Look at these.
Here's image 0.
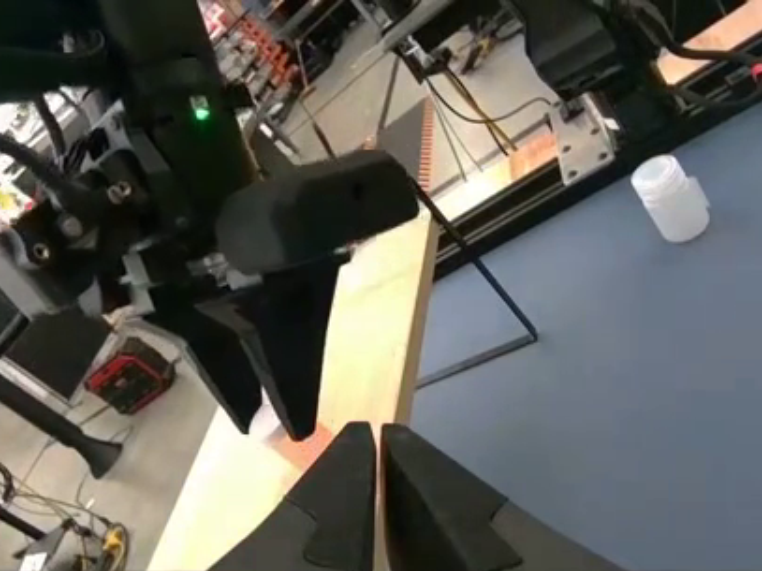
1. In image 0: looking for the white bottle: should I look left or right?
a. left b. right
b
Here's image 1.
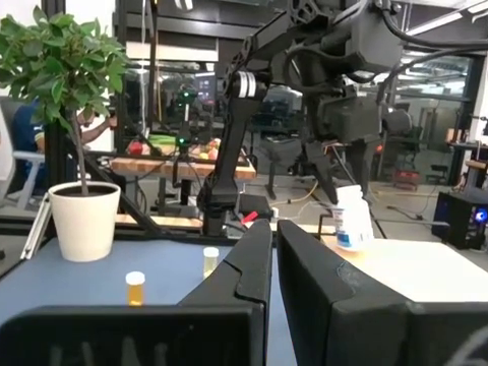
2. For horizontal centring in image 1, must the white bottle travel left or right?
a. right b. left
b
